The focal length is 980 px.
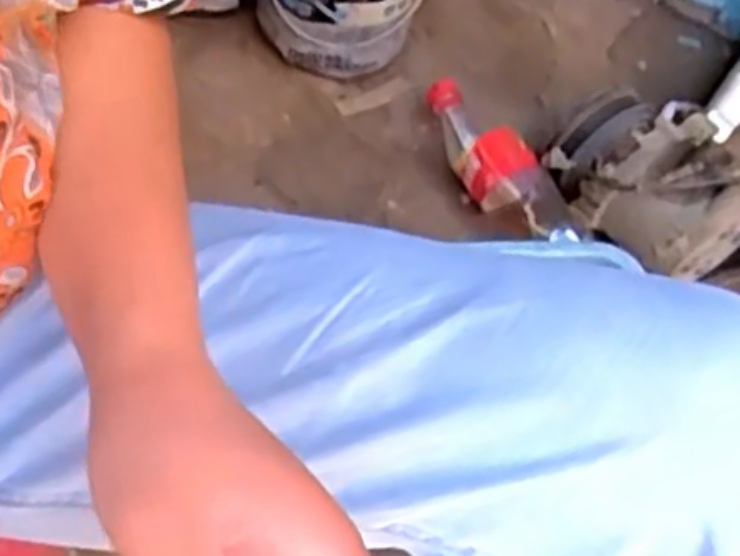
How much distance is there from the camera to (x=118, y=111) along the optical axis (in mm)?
368

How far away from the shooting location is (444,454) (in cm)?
40.3

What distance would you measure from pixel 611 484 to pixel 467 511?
0.057 meters

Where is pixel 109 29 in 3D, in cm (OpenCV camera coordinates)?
(-10.4, -10.0, 38.1)

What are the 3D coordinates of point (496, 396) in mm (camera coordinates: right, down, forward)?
(48, 47, 404)

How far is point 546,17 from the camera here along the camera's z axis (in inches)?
43.23

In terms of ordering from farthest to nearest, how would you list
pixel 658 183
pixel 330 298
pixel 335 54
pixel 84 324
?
pixel 335 54 → pixel 658 183 → pixel 330 298 → pixel 84 324

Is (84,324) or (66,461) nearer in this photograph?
(84,324)

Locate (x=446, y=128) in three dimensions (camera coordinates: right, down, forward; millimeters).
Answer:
(69, -144, 968)

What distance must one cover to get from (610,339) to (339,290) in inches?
4.36

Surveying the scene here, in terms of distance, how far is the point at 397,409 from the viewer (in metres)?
0.406

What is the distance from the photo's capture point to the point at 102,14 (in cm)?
38.2

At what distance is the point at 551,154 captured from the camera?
924mm

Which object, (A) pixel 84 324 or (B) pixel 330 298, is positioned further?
(B) pixel 330 298

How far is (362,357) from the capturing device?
16.28 inches

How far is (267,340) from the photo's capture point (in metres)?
0.425

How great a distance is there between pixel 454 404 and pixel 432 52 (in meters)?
0.702

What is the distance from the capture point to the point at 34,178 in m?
0.331

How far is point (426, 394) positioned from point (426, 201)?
557 millimetres

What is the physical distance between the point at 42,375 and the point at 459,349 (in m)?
0.186

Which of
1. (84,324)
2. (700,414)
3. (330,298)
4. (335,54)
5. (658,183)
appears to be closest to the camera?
(84,324)

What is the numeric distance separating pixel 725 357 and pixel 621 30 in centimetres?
77.6

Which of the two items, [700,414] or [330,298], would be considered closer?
[700,414]
